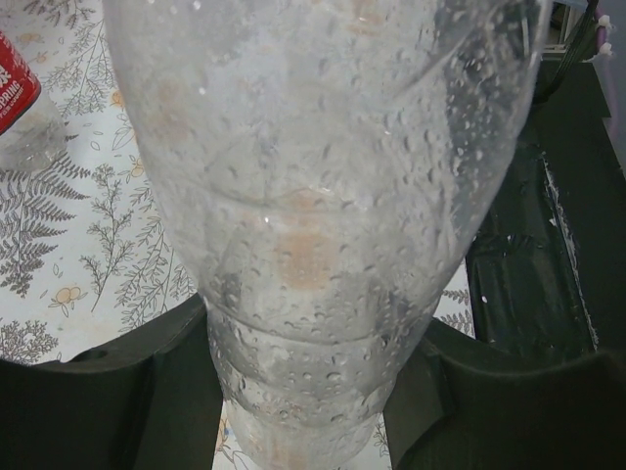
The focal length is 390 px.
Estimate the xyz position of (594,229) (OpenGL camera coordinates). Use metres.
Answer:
(0.201, 0.006, -0.263)

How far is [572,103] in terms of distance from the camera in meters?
0.316

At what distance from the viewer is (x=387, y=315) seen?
2.87 inches

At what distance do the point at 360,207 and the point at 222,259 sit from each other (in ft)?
0.087

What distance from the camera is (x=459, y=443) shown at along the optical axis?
67 mm

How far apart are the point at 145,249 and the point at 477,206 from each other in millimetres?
249

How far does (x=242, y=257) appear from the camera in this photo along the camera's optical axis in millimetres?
66

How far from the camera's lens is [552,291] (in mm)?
248

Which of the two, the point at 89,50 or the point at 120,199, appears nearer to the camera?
the point at 120,199

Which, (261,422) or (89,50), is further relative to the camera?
(89,50)

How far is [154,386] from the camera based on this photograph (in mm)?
70

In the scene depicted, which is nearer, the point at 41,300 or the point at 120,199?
the point at 41,300

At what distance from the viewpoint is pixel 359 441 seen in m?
0.117

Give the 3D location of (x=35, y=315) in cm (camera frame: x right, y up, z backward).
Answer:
(-17.8, -5.1, -25.1)

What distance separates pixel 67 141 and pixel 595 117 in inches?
17.13

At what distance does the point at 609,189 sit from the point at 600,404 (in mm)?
314

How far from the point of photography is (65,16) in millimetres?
395
